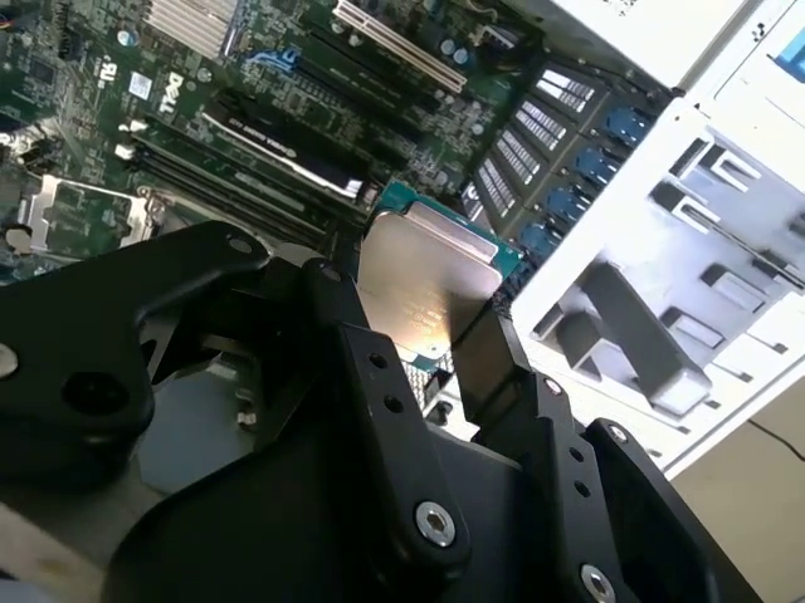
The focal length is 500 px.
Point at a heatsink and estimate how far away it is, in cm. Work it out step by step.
Pixel: (199, 24)
Endpoints: (159, 30), (234, 30)
Span in pixels = 234 - 159 = 75 px
Physical span ≈ 4.5 cm
Distance from the camera = focal length * physical span / span in pixels = 500 * 4.5 / 75 = 30.0 cm
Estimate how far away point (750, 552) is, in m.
1.940
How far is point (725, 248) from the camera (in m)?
0.392
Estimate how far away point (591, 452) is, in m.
0.096
